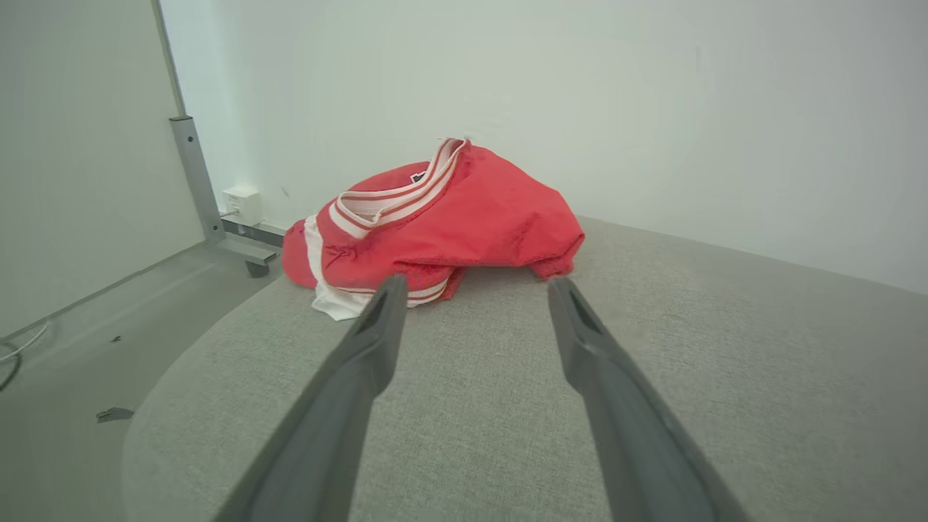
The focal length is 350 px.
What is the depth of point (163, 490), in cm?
19.4
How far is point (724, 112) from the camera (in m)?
0.574
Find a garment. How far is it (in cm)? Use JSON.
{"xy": [449, 218], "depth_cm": 31.4}
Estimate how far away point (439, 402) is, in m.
0.242
